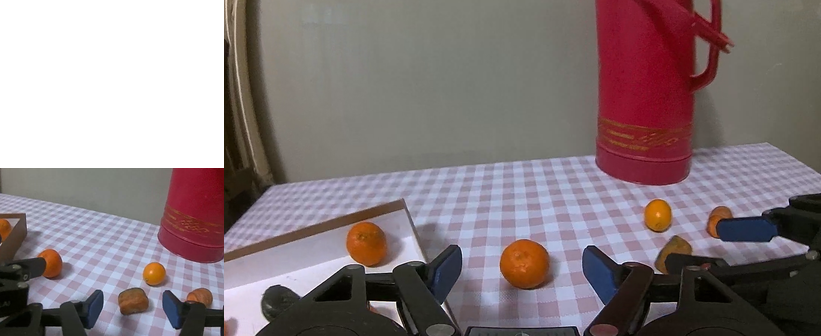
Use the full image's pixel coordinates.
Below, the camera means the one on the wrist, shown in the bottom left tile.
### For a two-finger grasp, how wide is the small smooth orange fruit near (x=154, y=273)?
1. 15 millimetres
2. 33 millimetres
2. 33 millimetres

